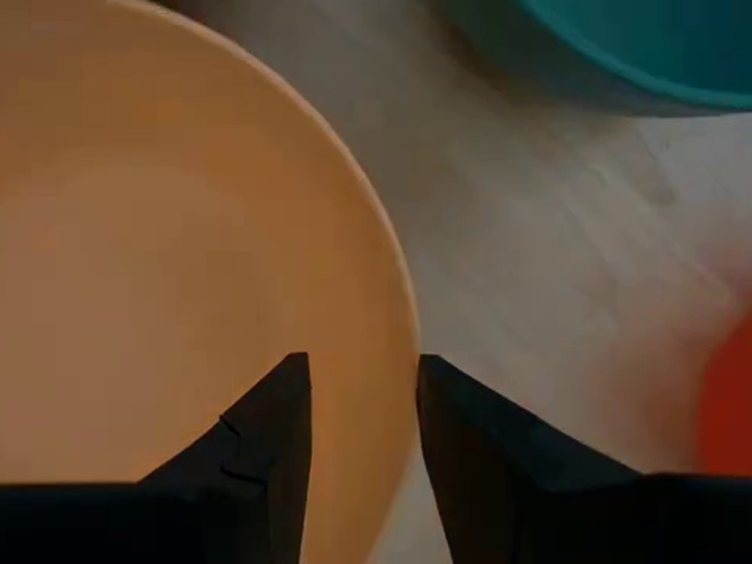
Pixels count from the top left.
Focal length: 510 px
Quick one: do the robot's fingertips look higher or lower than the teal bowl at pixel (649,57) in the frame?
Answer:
Lower.
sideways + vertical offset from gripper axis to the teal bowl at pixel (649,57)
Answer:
Right 10.5cm, then up 6.8cm.
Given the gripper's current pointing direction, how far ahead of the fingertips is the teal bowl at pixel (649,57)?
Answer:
Around 9.3cm.
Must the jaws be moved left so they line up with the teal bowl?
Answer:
No.
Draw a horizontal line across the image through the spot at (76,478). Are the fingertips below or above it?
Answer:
Above.
